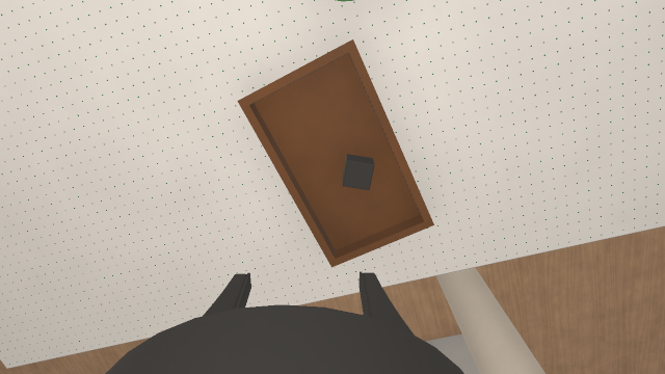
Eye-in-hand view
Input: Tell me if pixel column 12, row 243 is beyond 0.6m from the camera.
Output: No
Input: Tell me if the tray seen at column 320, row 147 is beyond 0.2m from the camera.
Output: Yes
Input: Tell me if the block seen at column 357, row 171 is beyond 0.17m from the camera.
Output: Yes
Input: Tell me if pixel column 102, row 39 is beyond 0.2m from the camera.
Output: Yes
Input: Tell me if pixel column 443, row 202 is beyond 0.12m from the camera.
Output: Yes
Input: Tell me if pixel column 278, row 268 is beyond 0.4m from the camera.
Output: No
